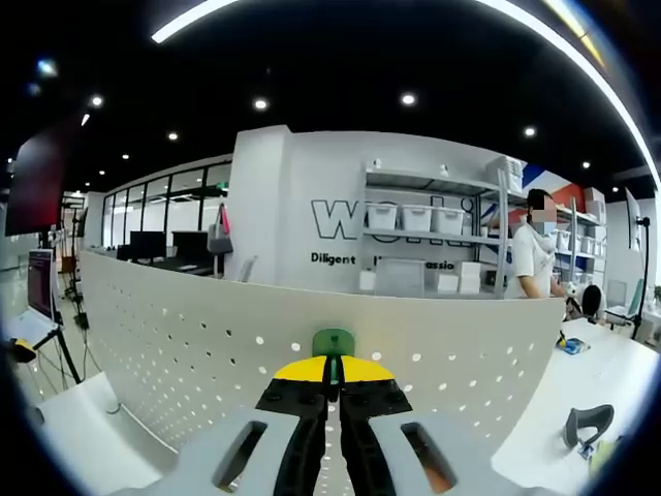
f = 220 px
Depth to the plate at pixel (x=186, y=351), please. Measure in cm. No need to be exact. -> 15 cm
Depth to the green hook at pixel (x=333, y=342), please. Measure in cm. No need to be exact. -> 12 cm
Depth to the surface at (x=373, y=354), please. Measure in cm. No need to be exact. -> 12 cm
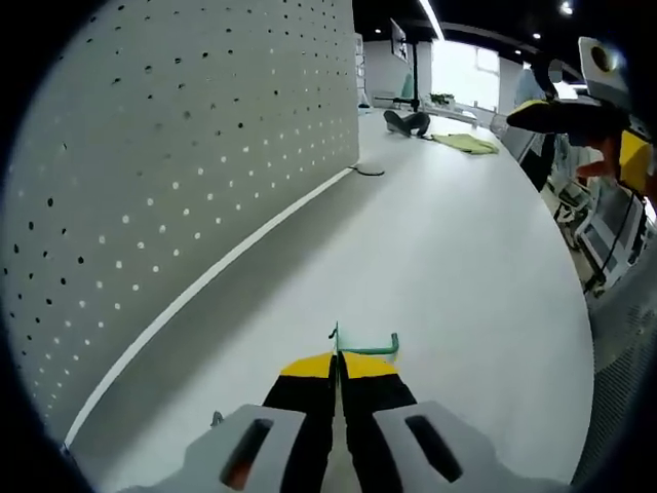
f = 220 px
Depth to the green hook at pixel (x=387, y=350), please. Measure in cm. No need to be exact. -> 13 cm
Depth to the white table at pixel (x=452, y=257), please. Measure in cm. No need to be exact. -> 20 cm
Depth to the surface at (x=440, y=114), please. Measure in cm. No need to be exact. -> 226 cm
